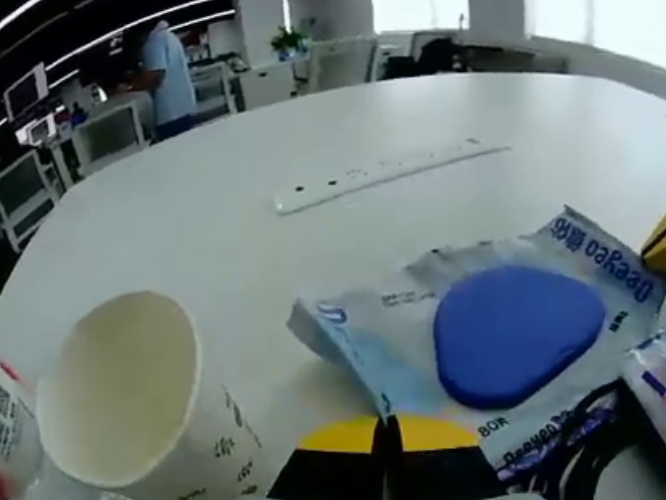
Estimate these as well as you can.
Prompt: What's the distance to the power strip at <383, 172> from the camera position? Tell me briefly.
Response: Somewhere near 344 millimeters.

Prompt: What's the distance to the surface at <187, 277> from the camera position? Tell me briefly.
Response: Somewhere near 253 millimeters.

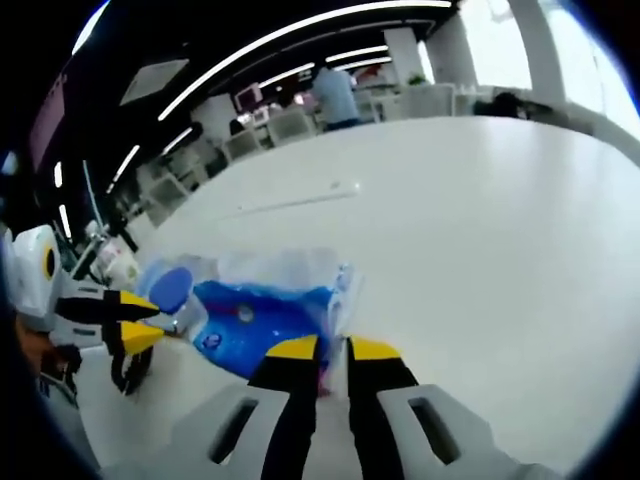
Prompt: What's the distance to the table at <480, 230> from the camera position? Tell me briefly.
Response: Somewhere near 170 millimeters.

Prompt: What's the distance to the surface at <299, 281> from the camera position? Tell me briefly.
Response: Somewhere near 141 millimeters.

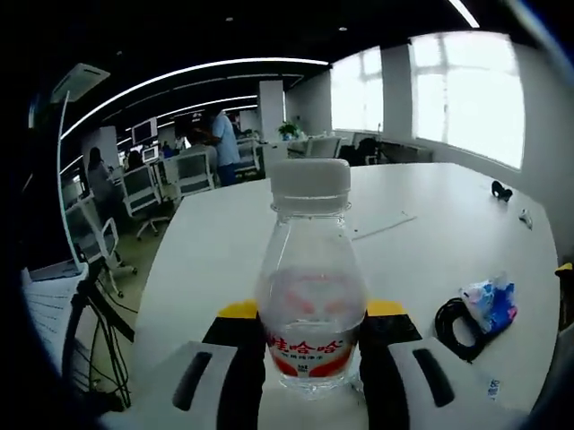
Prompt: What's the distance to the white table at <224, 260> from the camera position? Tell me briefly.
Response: Somewhere near 371 millimeters.

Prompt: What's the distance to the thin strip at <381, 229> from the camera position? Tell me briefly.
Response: Somewhere near 451 millimeters.

